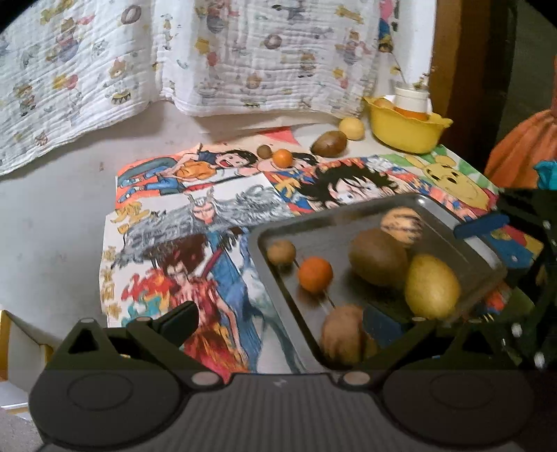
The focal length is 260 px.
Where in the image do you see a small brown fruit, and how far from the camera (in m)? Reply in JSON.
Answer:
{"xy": [264, 150], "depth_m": 0.457}

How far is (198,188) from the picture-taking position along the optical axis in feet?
1.25

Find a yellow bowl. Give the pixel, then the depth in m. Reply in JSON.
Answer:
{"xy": [403, 130], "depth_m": 0.477}

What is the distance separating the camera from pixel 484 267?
26.4cm

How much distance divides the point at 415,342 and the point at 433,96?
71.8cm

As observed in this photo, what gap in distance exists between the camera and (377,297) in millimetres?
241

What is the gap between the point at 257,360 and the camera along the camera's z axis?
19.6cm

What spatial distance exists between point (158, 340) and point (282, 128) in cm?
53.7

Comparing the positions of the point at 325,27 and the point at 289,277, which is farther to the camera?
the point at 325,27

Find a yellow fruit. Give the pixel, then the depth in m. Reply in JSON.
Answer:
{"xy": [352, 128], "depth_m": 0.542}

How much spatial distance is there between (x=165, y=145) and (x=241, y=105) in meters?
0.17

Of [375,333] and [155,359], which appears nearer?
[155,359]

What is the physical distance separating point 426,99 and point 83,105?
2.261ft

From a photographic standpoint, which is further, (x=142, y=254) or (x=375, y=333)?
(x=142, y=254)

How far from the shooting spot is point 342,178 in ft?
1.34

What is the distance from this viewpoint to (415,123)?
44.4 centimetres

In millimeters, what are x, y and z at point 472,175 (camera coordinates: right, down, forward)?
(455, -155, 472)

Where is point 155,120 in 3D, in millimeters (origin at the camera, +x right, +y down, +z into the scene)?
(-234, -225, 401)

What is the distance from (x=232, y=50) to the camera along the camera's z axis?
1.145 feet

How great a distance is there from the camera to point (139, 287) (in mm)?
226
